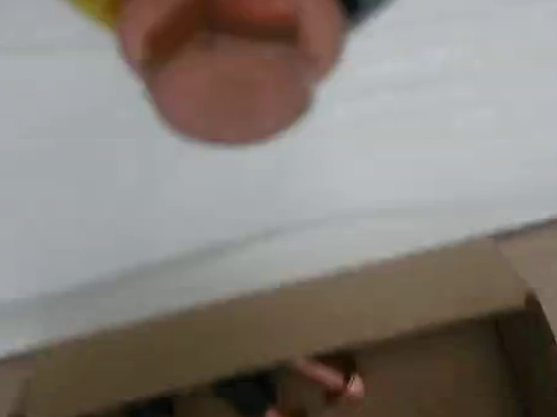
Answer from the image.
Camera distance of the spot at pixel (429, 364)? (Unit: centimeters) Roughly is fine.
about 36 cm

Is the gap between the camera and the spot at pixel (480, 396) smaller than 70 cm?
yes

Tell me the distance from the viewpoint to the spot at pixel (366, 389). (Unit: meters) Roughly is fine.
about 0.35 m

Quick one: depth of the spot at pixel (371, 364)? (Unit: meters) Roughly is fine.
about 0.36 m

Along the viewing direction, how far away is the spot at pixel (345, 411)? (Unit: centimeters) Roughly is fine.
about 35 cm

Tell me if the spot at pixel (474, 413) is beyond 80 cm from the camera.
no

